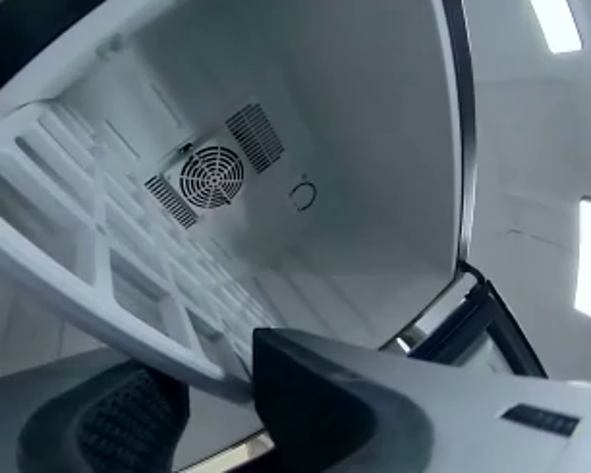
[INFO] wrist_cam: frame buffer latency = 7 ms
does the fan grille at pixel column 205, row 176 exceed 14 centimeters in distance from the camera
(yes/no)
yes
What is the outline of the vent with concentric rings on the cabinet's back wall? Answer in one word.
Round
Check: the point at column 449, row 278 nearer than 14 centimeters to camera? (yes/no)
no
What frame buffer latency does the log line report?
The log line reports a frame buffer latency of 7 ms.
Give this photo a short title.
Gripper at an open white appliance
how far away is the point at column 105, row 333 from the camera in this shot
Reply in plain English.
Its depth is about 5.8 centimeters.
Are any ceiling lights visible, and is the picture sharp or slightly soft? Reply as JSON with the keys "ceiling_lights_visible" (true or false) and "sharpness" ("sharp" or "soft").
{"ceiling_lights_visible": true, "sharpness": "soft"}
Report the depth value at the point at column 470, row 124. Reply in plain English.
Depth: 19.5 centimeters.
